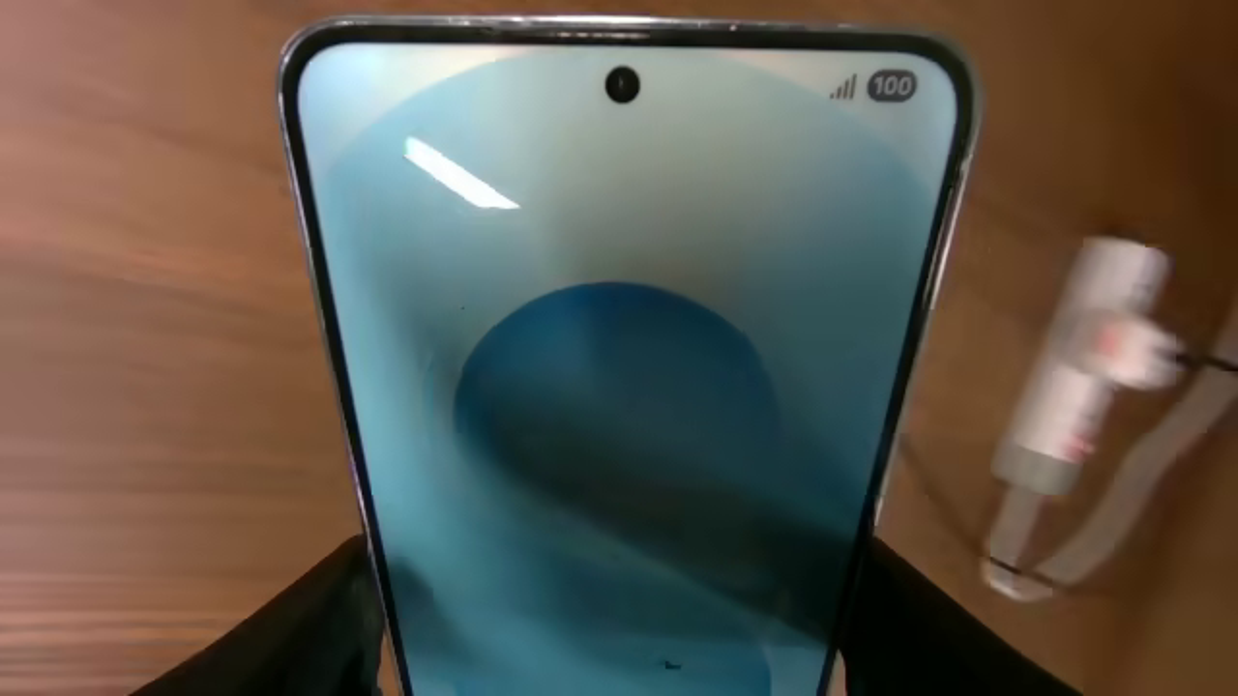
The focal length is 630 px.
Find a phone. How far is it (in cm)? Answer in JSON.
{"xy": [629, 203], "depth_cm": 7.0}
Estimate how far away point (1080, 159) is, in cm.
43.6
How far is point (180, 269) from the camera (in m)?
0.227
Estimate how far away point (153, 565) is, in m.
0.248
